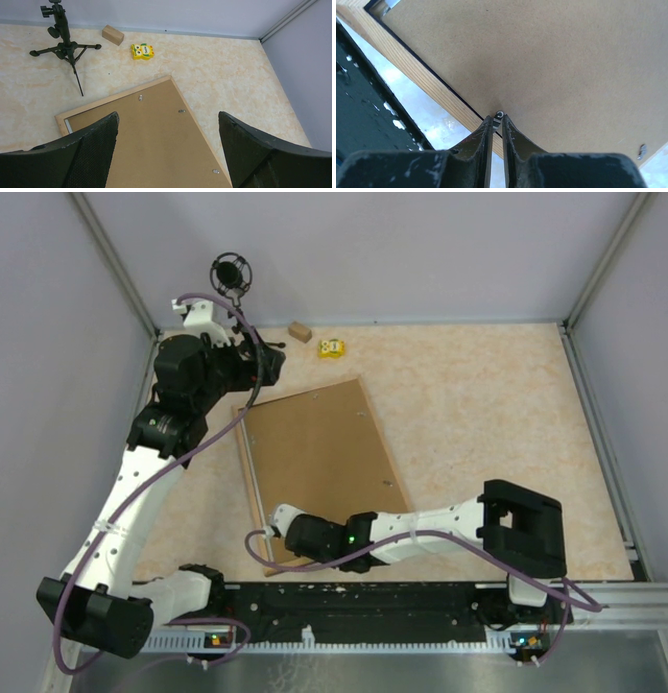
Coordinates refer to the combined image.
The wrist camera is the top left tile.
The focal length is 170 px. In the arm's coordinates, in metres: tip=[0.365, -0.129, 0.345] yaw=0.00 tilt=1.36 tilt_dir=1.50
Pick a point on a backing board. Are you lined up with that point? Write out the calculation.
Backing board: pixel (157, 137)
Where the gripper would land if lowered straight down: (124, 158)
Gap right in the image ≈ 0.078 m
Gap up in the image ≈ 0.057 m
Image right, in the arm's axes = (cos(yaw), sin(yaw)) = (cos(0.00), sin(0.00)) = (1.000, 0.000)
Image up, in the arm's axes = (-sin(yaw), cos(yaw)) = (0.000, 1.000)
Move = gap right × image right + gap up × image up = 0.078 × (1.000, 0.000) + 0.057 × (0.000, 1.000) = (0.078, 0.057) m
Target = tip + move = (0.365, -0.129) + (0.078, 0.057) = (0.443, -0.072) m
Length of the move = √(0.078² + 0.057²) = 0.097 m
Lined up (within 0.02 m)? 0.097 ≥ 0.02, so no
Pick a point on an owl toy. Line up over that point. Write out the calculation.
Owl toy: pixel (142, 51)
Where the gripper would land if lowered straight down: (124, 158)
Gap right in the image ≈ 0.015 m
Gap up in the image ≈ 0.322 m
Image right, in the arm's axes = (cos(yaw), sin(yaw)) = (cos(0.00), sin(0.00)) = (1.000, 0.000)
Image up, in the arm's axes = (-sin(yaw), cos(yaw)) = (0.000, 1.000)
Move = gap right × image right + gap up × image up = 0.015 × (1.000, 0.000) + 0.322 × (0.000, 1.000) = (0.015, 0.322) m
Target = tip + move = (0.365, -0.129) + (0.015, 0.322) = (0.380, 0.193) m
Length of the move = √(0.015² + 0.322²) = 0.322 m
Lined up to begin with (within 0.02 m)? 0.322 ≥ 0.02, so no
